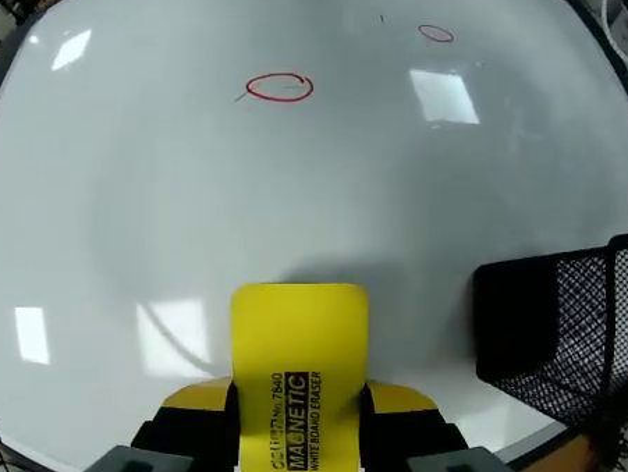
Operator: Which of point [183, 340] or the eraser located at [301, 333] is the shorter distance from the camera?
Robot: eraser located at [301, 333]
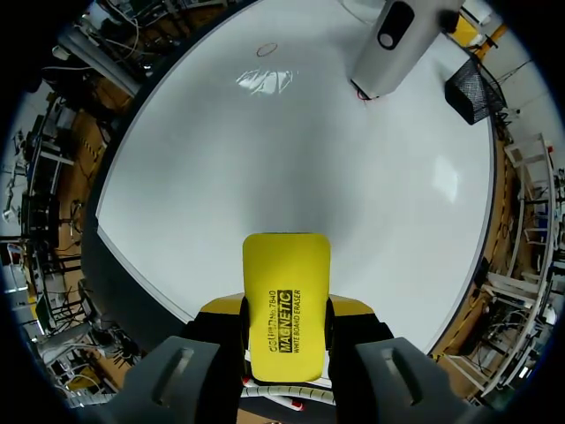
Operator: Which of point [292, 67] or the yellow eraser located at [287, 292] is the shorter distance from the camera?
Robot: yellow eraser located at [287, 292]
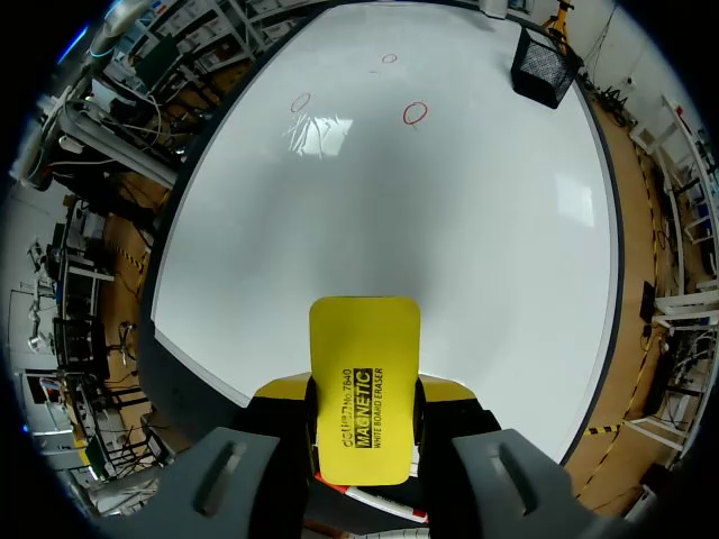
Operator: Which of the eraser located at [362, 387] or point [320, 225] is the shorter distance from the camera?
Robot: eraser located at [362, 387]
